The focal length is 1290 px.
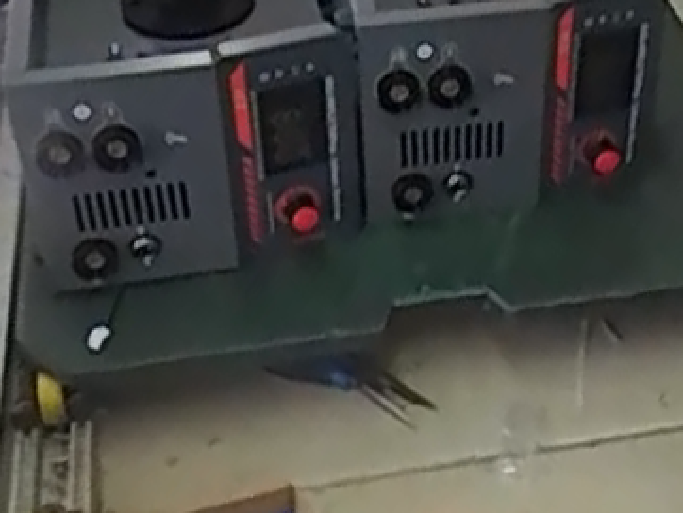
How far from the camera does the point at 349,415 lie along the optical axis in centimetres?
94.4

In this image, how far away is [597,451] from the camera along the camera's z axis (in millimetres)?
899

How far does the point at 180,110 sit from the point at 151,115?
1.8 centimetres

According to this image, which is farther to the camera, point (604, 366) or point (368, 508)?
point (604, 366)

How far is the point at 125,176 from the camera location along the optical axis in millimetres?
863

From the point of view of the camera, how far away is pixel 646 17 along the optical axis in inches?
34.25

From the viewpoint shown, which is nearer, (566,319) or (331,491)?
(331,491)

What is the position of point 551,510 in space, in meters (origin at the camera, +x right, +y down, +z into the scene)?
(0.143, 0.172, 0.875)

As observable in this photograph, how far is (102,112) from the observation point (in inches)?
32.80

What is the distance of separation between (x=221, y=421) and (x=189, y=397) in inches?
1.49

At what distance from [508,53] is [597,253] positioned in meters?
0.164

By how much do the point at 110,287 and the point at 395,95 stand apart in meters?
0.242

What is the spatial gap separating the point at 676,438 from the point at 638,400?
50 millimetres

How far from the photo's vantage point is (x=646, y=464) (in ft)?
2.926

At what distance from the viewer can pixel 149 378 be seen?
0.972m

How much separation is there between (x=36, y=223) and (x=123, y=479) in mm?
186

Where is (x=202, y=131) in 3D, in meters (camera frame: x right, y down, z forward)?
(-0.091, -0.083, 0.857)

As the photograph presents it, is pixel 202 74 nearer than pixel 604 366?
Yes

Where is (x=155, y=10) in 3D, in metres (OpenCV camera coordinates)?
(-0.143, -0.190, 0.997)

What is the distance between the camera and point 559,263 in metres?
0.932

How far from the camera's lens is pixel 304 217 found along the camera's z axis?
90.9 centimetres
